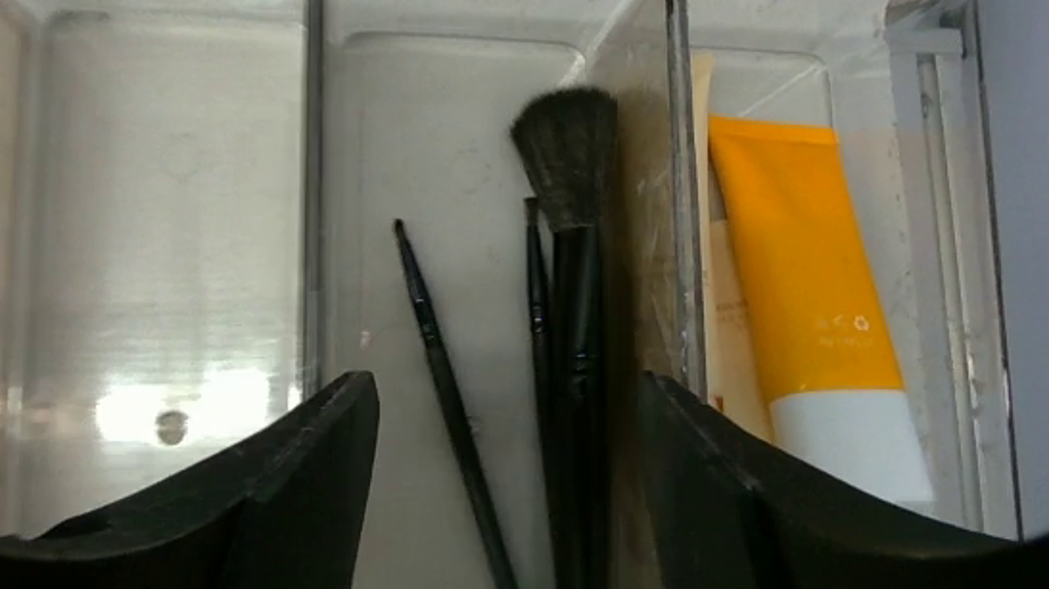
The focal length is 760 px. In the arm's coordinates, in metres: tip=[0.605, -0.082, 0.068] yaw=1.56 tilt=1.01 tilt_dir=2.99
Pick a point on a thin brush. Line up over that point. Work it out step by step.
Thin brush: at (426, 319)
Spot straight below the gripper: (462, 388)
Offset right in the picture ≈ -0.010 m
Offset up in the picture ≈ 0.019 m
Picture right, in the arm's axes = (cos(yaw), sin(yaw)) = (cos(1.56), sin(1.56)) = (0.011, 1.000)
Picture up, in the arm's axes = (-sin(yaw), cos(yaw)) = (-1.000, 0.011)
Move = offset right × picture right + offset up × picture up = -0.010 × (0.011, 1.000) + 0.019 × (-1.000, 0.011) = (-0.019, -0.010) m
Goal = tip + move = (0.605, -0.082) + (-0.019, -0.010) = (0.586, -0.092) m
Distance to move = √((-0.019)² + (-0.010)²) = 0.021 m
Lined up to begin with (within 0.02 m)? 0.021 ≥ 0.02, so no
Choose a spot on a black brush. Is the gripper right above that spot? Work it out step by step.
Black brush: at (562, 133)
Spot straight below the gripper: (462, 388)
Offset right in the picture ≈ 0.025 m
Offset up in the picture ≈ 0.069 m
Picture right, in the arm's axes = (cos(yaw), sin(yaw)) = (cos(1.56), sin(1.56)) = (0.011, 1.000)
Picture up, in the arm's axes = (-sin(yaw), cos(yaw)) = (-1.000, 0.011)
Move = offset right × picture right + offset up × picture up = 0.025 × (0.011, 1.000) + 0.069 × (-1.000, 0.011) = (-0.069, 0.026) m
Goal = tip + move = (0.605, -0.082) + (-0.069, 0.026) = (0.536, -0.056) m
Distance to move = √((-0.069)² + 0.026²) = 0.074 m
Lined up (within 0.02 m)? 0.074 ≥ 0.02, so no
